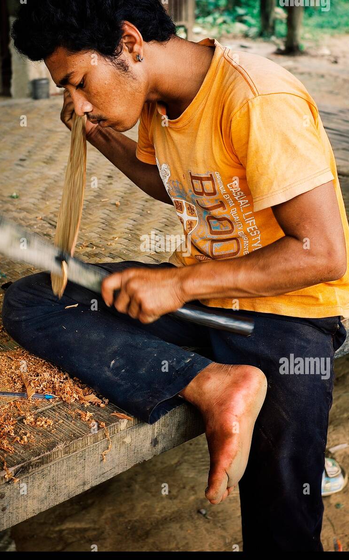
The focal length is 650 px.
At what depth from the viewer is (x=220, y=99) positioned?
1702mm

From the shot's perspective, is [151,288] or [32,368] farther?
[32,368]

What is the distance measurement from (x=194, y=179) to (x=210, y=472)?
82cm

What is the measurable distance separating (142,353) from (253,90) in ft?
2.72

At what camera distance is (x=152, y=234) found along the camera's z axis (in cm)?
323

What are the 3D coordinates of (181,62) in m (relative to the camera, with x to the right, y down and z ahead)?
(0.02, -0.59, 1.77)

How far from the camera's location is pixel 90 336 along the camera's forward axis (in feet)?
6.67

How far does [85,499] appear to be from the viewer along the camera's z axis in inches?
115

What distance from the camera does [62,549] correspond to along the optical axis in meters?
2.62

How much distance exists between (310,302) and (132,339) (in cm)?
55

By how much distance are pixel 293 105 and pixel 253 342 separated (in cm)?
69

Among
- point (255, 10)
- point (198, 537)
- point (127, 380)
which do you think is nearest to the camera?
point (127, 380)

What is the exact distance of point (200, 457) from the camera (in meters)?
3.12

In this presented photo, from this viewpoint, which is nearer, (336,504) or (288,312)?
(288,312)

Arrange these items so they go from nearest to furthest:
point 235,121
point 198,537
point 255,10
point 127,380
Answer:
point 235,121 < point 127,380 < point 198,537 < point 255,10

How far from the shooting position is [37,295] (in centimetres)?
216

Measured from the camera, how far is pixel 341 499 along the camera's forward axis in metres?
2.79

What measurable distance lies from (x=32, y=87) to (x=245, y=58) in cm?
493

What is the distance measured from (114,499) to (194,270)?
61.7 inches

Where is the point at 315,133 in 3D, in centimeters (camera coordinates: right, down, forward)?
(35, -36, 162)

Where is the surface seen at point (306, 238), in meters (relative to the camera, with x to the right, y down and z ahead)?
(0.32, -0.10, 1.60)

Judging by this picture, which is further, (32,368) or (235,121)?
(32,368)

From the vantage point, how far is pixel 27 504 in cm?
177
